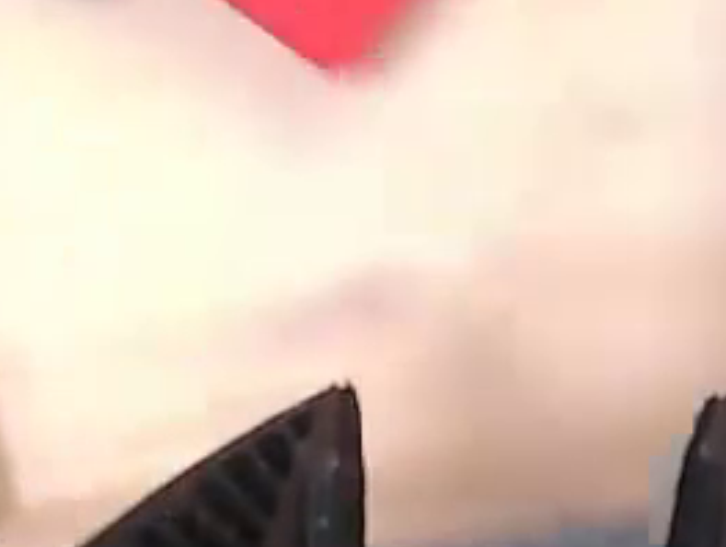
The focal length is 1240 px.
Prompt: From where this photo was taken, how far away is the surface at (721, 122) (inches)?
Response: 6in

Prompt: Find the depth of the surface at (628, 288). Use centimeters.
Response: 16cm

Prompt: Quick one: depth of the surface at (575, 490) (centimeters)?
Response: 17cm

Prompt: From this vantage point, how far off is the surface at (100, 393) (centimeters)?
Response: 16cm

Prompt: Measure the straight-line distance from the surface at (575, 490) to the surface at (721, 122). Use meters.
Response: 0.05m

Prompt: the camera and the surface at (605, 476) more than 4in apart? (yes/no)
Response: Yes

